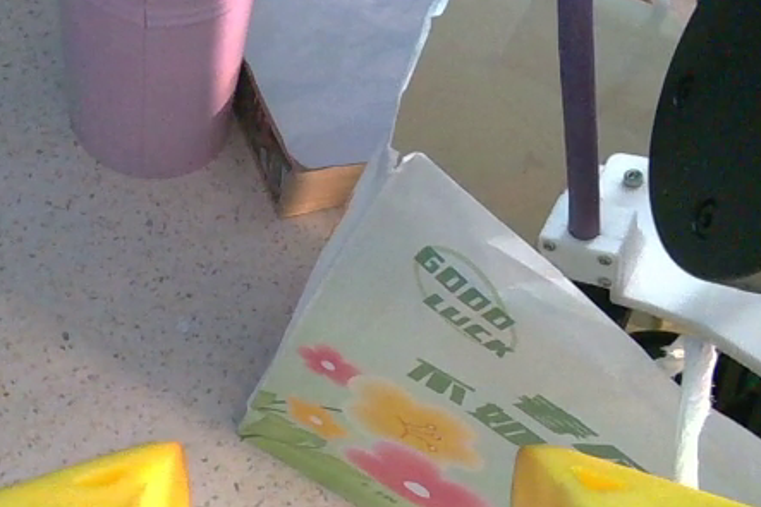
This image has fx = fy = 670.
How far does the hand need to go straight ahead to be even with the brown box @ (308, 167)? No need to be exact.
around 34 cm
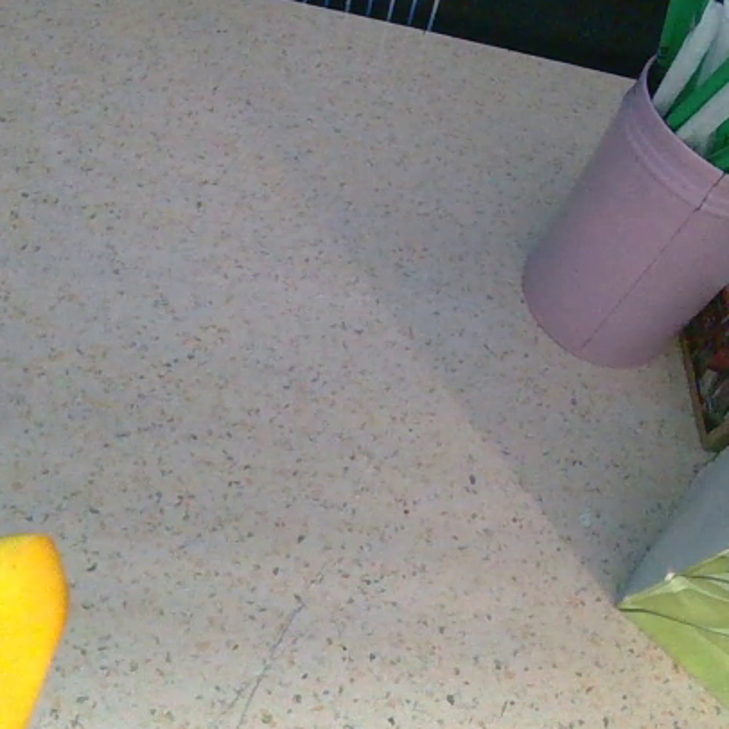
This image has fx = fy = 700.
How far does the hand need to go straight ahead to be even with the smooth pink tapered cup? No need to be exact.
around 27 cm
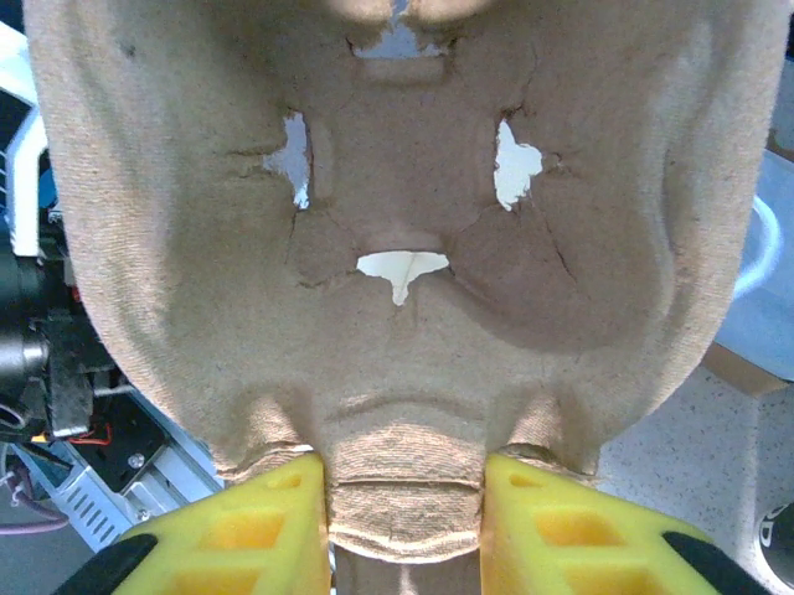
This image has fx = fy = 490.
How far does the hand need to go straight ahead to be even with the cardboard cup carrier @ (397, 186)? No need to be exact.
around 4 cm
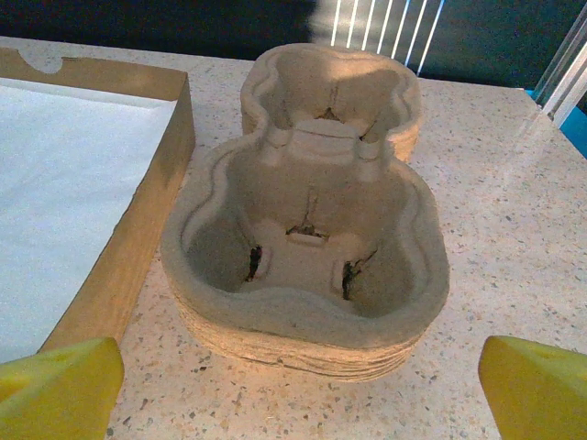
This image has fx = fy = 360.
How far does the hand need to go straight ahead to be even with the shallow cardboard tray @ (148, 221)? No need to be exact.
around 10 cm
